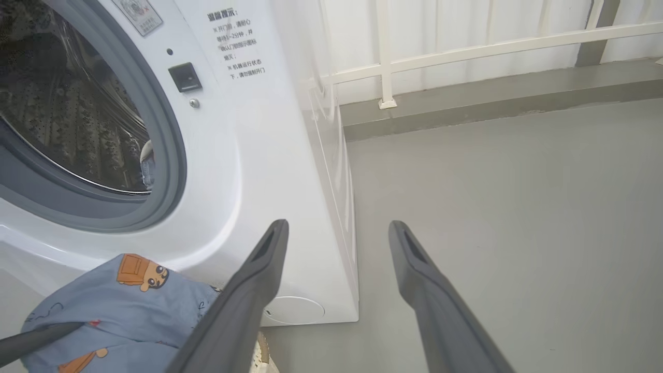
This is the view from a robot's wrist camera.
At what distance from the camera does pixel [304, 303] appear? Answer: 39.0 centimetres
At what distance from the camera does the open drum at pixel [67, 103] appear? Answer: 46.8 centimetres
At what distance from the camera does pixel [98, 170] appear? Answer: 48.1 centimetres
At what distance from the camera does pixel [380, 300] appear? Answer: 47.0 centimetres
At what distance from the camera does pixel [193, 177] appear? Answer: 28.1 centimetres
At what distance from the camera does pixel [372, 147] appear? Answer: 91.8 centimetres
